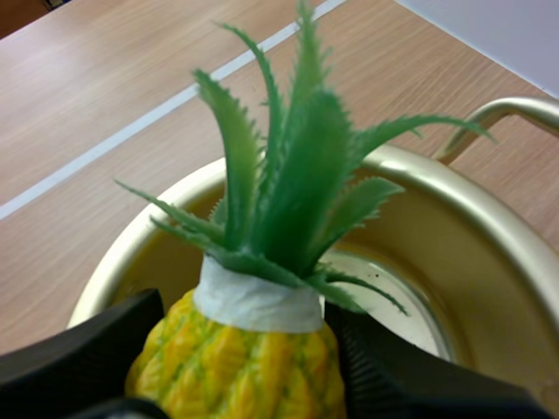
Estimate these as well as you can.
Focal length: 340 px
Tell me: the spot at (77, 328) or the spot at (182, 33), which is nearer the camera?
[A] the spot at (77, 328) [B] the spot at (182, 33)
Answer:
[A]
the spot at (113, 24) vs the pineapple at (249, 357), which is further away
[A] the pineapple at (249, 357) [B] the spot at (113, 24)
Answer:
[B]
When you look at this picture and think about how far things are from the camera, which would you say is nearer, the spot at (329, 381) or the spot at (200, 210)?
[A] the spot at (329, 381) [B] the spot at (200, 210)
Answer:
[A]
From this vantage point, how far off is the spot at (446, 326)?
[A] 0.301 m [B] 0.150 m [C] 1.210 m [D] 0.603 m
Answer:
[B]
